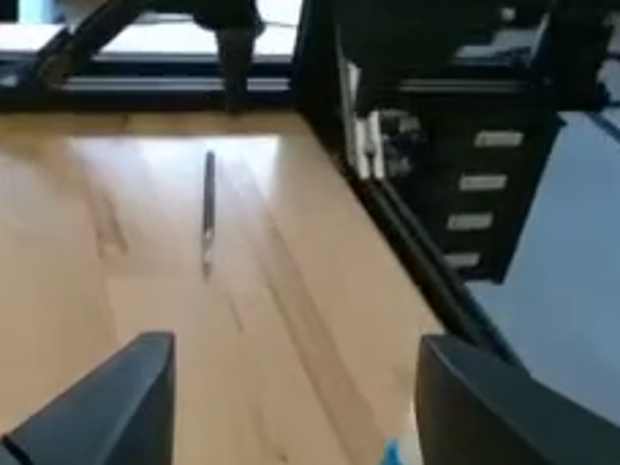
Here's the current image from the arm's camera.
Where along the depth axis is the point at (99, 47), counting from the camera? Reply in plain English. Roughly 651 millimeters from the viewpoint.
Say the depth of the point at (610, 240). Reply in plain English. Around 2332 millimeters.
Could you figure out which of the point at (224, 186) and the point at (14, 392) is farther away? Reply in plain English. The point at (224, 186) is the more distant one.
please estimate depth for the point at (509, 458)
Reply in plain English. Somewhere near 81 millimeters.
Is the point at (577, 384) at a shallower depth than the point at (194, 395)? no
